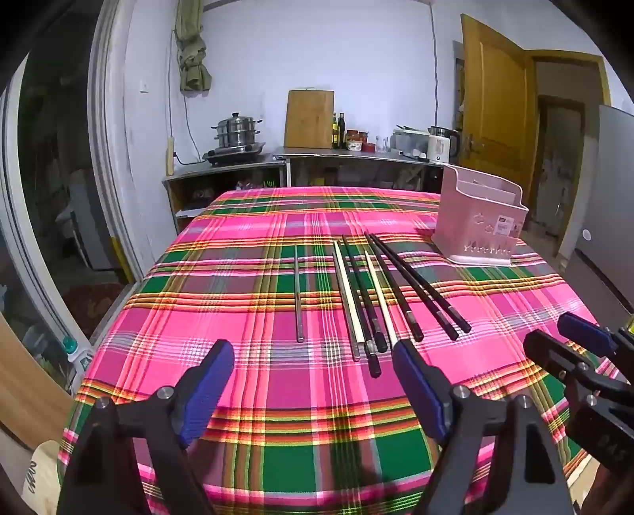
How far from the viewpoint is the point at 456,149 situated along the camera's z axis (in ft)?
3.87

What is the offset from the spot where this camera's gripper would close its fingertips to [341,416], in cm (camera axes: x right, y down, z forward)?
(2.1, 7.2, 3.2)

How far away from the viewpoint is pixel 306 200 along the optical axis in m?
0.57

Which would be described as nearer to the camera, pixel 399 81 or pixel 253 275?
pixel 253 275

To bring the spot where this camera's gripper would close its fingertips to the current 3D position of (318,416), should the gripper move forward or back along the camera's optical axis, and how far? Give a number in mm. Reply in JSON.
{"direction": "forward", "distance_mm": 33}

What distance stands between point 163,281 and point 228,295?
11.4 cm

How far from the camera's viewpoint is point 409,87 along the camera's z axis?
129.1cm

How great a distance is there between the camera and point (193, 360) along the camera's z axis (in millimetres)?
201

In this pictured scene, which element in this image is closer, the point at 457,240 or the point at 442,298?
the point at 442,298

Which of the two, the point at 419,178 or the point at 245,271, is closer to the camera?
the point at 245,271

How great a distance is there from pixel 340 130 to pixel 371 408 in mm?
1717

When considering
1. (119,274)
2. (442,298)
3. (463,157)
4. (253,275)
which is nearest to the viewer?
(442,298)

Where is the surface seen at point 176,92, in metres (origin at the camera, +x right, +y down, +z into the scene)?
(-0.888, -1.195, 1.035)

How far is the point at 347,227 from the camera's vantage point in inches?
16.97

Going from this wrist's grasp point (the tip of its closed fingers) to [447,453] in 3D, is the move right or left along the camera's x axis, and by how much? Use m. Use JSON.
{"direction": "right", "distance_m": 0.036}

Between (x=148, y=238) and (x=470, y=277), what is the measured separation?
144.4 centimetres

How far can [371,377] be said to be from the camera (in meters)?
0.19

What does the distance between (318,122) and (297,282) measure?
60.59 inches

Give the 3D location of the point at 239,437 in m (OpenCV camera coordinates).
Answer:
(-0.056, 0.119, 0.146)

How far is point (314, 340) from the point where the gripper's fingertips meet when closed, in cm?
10.0

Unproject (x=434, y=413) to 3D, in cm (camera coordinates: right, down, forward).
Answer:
(4.0, 4.5, 6.4)

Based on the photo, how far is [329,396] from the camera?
178 mm

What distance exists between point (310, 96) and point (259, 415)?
1.78 meters

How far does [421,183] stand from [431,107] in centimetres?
64.8

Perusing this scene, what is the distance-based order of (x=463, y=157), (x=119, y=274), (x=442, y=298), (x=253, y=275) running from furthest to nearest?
(x=119, y=274) → (x=463, y=157) → (x=253, y=275) → (x=442, y=298)

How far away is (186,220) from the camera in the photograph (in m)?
1.42

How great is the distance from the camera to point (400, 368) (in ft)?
0.32
